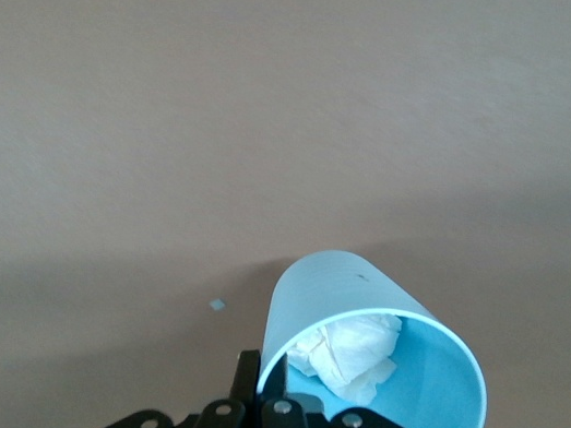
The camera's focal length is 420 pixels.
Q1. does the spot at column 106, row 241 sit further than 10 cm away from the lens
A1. yes

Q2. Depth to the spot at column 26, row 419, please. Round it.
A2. Depth: 26 cm.

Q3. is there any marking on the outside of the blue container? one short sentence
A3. there's a small dark mark on its side near the closed end.

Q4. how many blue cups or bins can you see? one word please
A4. one

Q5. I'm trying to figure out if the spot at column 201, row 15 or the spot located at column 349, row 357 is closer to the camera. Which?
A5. The spot located at column 349, row 357 sits closer.

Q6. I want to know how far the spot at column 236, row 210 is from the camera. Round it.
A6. The depth is 25 cm.

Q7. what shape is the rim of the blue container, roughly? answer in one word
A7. round

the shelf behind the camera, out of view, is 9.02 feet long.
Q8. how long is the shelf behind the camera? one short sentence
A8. the shelf is 9.02 feet long.

